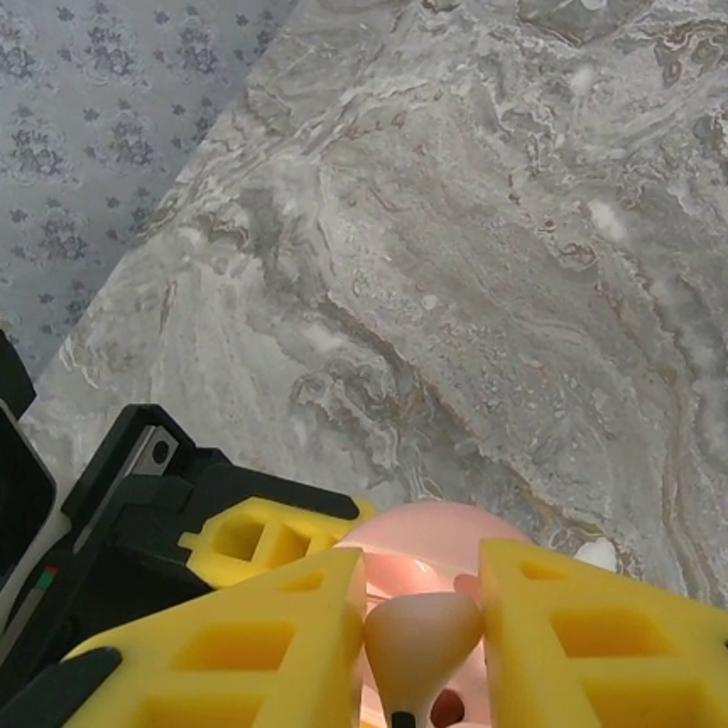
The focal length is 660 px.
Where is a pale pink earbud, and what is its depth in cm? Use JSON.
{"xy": [419, 642], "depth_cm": 8.5}
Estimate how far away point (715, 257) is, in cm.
32.2
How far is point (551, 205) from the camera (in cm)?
38.8
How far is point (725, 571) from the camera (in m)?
0.265
